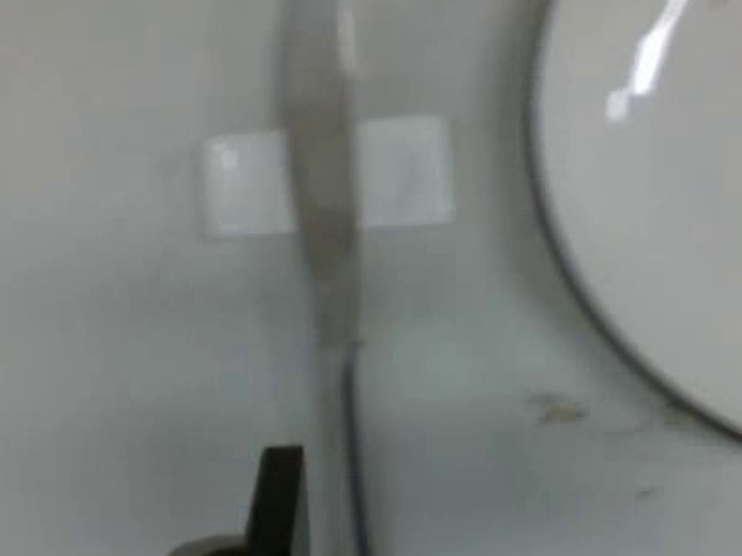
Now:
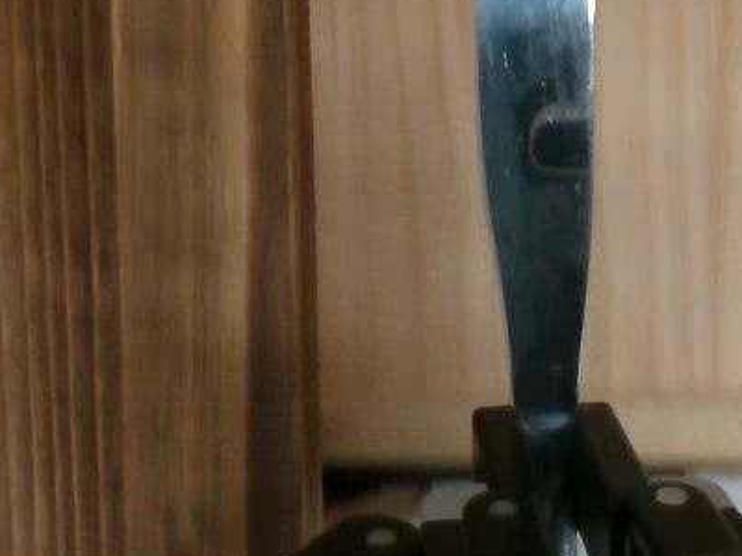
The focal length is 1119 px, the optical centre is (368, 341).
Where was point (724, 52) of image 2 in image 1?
out of view
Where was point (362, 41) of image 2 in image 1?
out of view
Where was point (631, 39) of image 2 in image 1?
out of view
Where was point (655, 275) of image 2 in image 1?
out of view
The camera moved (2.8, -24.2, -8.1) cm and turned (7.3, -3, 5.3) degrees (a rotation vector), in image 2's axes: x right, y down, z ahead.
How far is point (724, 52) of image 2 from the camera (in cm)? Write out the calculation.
Match in image 1: out of view, so can't triangulate
Depth ≈ 36.4 cm
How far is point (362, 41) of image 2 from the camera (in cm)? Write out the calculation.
Match in image 1: out of view, so can't triangulate
Depth ≈ 38.4 cm
